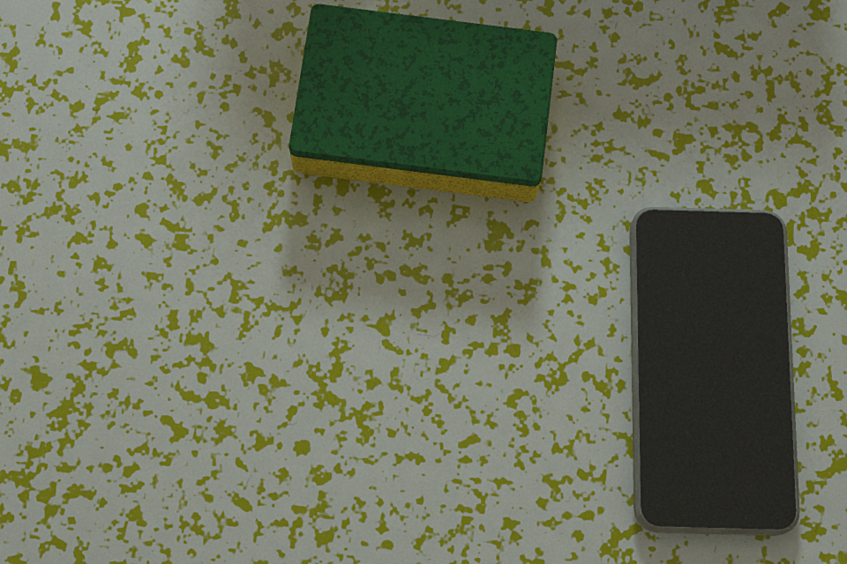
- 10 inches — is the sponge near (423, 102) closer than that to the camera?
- Nope.
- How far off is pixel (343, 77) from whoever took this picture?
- 25.9 inches.
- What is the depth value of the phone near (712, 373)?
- 25.4 inches.
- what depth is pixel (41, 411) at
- 25.3 inches.
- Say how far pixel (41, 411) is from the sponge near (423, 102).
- 8.6 inches.
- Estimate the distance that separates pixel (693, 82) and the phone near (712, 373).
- 5.6 inches.
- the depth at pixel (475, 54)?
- 26.1 inches.
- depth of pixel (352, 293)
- 26.0 inches.
